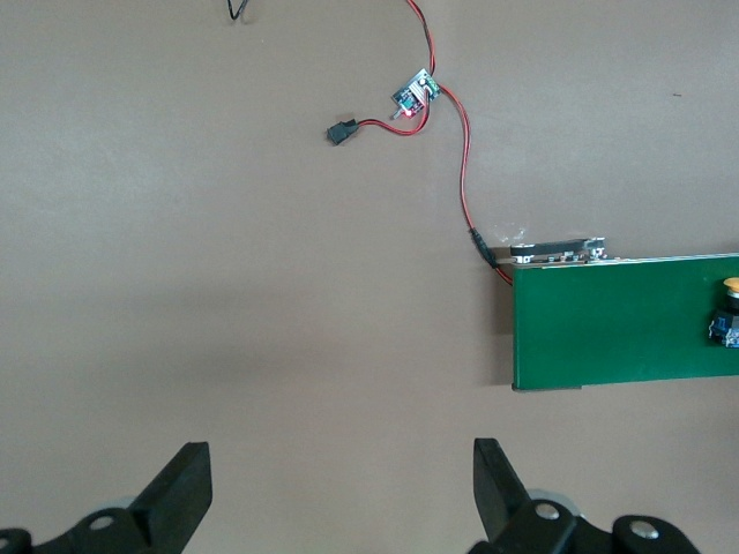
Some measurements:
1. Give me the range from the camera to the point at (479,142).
55.8 cm.
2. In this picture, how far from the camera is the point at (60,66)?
53.8 cm.
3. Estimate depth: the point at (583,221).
57.7 cm.
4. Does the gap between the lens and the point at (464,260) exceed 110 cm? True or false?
False.
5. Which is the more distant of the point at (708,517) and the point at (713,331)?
The point at (708,517).
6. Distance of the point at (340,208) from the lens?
57.1 cm.
